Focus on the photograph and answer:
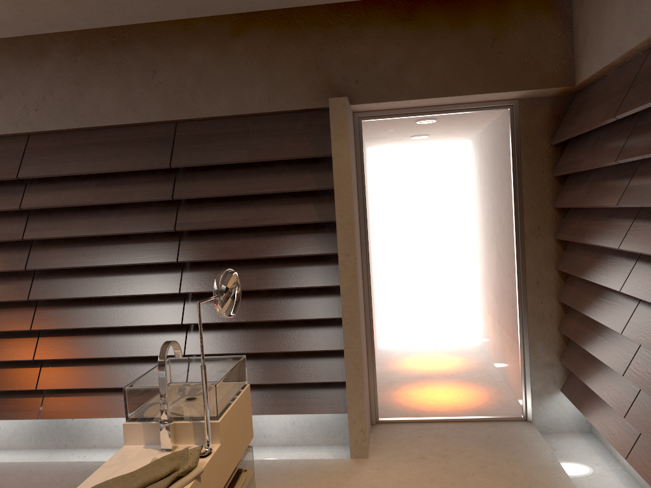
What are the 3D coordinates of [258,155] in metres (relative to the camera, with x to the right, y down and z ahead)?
(-0.39, -0.52, 3.30)

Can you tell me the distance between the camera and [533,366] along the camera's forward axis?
350 centimetres

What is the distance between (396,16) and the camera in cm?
323

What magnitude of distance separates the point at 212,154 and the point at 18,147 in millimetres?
1296

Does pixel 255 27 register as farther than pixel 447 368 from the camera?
No

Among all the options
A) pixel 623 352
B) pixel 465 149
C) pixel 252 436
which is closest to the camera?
pixel 252 436

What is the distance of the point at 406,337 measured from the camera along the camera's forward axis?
3613 mm

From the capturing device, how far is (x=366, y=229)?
11.8ft

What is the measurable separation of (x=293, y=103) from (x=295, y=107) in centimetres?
3

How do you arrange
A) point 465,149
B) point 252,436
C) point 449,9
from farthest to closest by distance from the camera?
point 465,149 > point 449,9 > point 252,436

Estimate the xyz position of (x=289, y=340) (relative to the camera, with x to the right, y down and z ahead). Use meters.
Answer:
(-0.21, 0.58, 3.37)

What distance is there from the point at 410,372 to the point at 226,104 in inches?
79.9

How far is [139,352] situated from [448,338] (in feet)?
6.32

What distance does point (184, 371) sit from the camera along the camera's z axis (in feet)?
7.79

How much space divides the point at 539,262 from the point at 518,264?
12 cm

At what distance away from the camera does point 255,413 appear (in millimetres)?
3386

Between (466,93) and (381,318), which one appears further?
(381,318)

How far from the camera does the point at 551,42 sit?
314 centimetres

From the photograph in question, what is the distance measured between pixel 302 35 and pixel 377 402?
2.33m

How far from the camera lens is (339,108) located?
3.05 m

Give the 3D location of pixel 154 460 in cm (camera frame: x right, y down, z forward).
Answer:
(-54, 69, 179)

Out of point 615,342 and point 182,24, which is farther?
point 182,24

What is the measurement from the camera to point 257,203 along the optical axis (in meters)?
3.38
